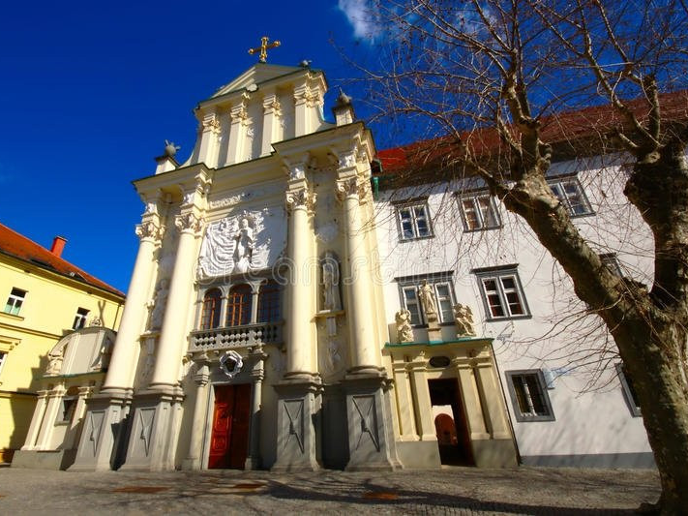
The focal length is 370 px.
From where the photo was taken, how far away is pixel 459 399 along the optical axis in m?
11.4

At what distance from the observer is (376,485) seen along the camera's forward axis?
7186 mm

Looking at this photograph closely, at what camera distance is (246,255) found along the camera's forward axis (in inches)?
562

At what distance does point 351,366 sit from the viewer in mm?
10667

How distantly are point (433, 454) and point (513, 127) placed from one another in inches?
325

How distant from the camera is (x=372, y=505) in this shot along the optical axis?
5.38 m

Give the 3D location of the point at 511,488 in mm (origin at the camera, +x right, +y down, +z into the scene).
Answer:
(2920, 4024, 6433)

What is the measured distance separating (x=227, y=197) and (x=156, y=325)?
6.04 m

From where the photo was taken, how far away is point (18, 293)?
750 inches

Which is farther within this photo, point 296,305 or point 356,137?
point 356,137

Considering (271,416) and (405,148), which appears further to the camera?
(271,416)

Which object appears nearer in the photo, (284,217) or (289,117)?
(284,217)

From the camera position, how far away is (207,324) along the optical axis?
45.0 ft

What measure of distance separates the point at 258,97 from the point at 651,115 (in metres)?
16.8

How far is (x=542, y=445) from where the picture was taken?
995 centimetres

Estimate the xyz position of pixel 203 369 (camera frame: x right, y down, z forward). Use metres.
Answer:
(-4.72, 3.74, 12.29)

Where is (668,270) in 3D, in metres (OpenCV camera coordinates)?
(3.89, 0.15, 4.43)

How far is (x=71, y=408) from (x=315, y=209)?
40.0 feet

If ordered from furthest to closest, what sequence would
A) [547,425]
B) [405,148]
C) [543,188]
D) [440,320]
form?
[440,320] → [547,425] → [405,148] → [543,188]

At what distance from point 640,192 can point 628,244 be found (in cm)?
854

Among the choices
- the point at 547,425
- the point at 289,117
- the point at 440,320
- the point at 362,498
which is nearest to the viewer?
the point at 362,498

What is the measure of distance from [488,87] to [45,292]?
78.4 ft

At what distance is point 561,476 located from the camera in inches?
316
